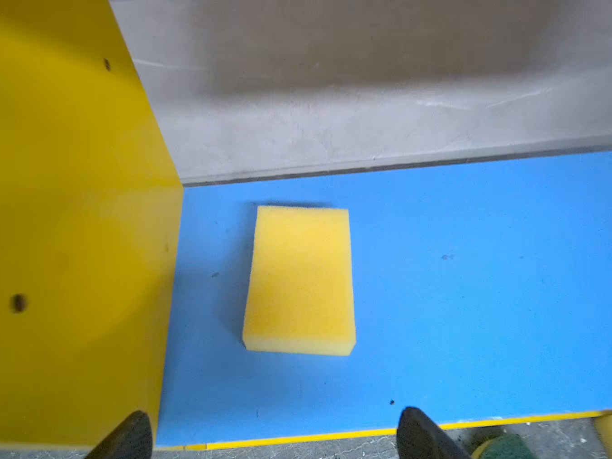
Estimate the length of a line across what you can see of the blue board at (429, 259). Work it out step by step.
Real size ≈ 20.3 cm
Edges: (422, 168), (443, 422)
Apparent size = √((443 − 422)² + (422 − 168)²) = 255 px
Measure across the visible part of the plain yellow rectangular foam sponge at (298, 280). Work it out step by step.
Real size ≈ 6.9 cm
Edges: (250, 278), (351, 283)
Apparent size = √((351 − 250)² + (283 − 278)²) = 101 px
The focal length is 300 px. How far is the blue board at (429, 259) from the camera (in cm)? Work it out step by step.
Distance from the camera = focal length × real size / apparent size = 300 × 20.3 / 255 = 23.9 cm
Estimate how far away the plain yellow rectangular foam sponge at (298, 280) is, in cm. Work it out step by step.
Distance from the camera = focal length × real size / apparent size = 300 × 6.9 / 101 = 20.5 cm
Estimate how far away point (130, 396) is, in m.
0.162
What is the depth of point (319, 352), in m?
0.205
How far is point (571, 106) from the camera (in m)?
0.471
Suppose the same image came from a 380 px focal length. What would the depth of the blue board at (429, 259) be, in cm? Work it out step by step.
Distance from the camera = focal length × real size / apparent size = 380 × 20.3 / 255 = 30.3 cm
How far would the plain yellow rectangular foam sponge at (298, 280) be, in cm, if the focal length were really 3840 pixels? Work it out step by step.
Distance from the camera = focal length × real size / apparent size = 3840 × 6.9 / 101 = 262.3 cm
